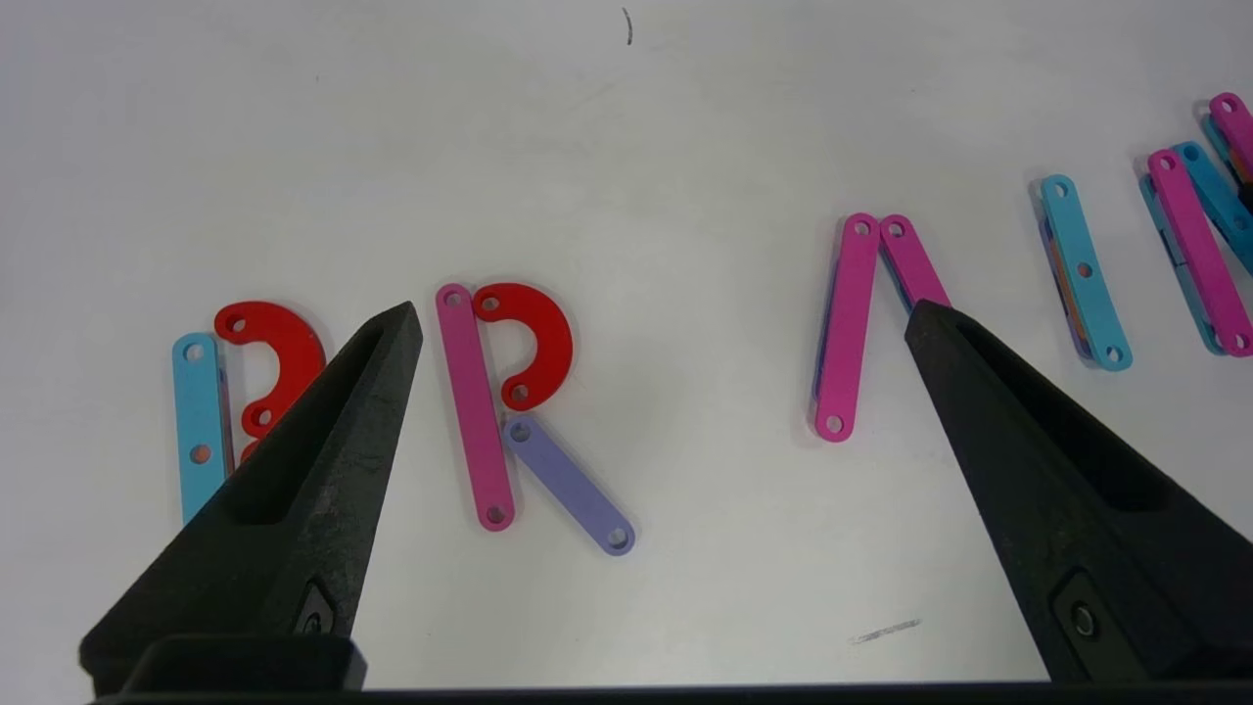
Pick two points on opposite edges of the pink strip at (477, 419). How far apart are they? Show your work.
Real size ≈ 13.1 cm
Edges: (450, 284), (499, 530)
Apparent size = √((499 - 450)² + (530 - 284)²) = 251 px
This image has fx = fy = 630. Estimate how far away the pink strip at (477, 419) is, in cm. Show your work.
Depth = focal length · real size / apparent size = 630 · 13.1 / 251 = 32.9 cm
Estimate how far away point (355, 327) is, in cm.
33.3
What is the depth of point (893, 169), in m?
0.386
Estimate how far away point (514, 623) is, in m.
0.304
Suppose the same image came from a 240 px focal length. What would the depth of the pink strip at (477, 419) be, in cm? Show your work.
Depth = focal length · real size / apparent size = 240 · 13.1 / 251 = 12.5 cm
